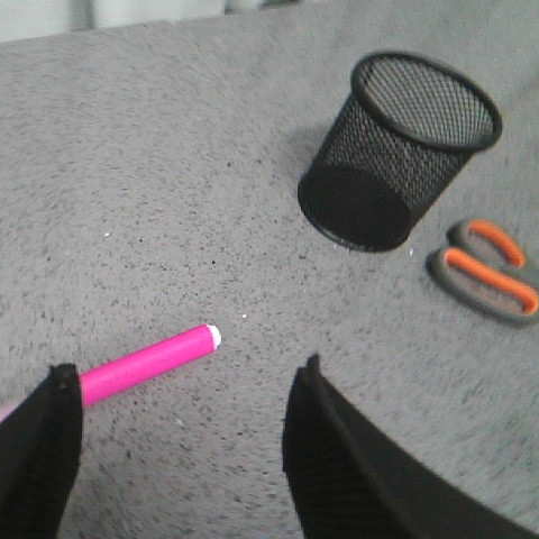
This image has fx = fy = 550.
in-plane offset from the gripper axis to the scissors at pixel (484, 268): right 19.1 cm; down 6.5 cm
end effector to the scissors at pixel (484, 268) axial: 22.7 cm
